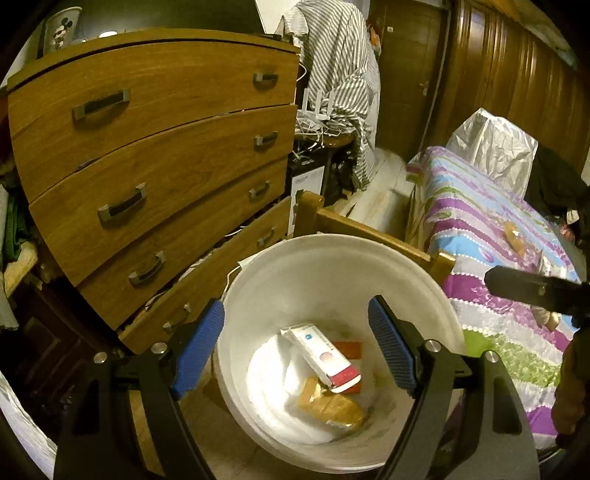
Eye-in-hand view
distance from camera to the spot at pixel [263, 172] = 72 centimeters
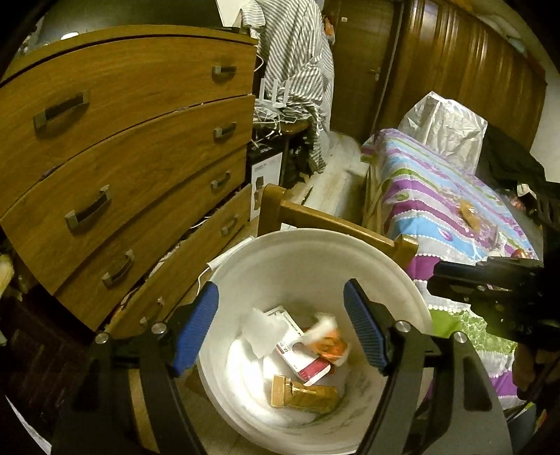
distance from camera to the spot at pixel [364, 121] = 225 centimeters
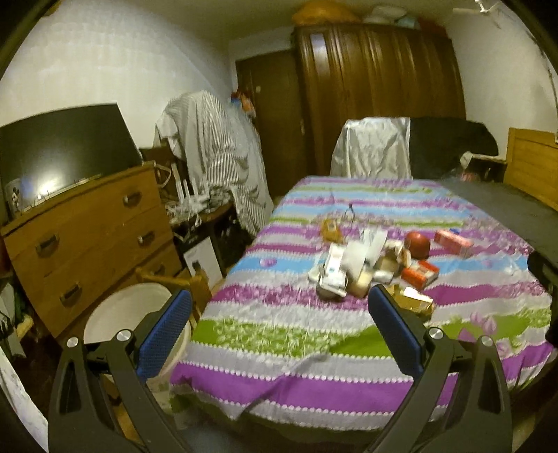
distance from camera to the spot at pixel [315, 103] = 194 centimeters
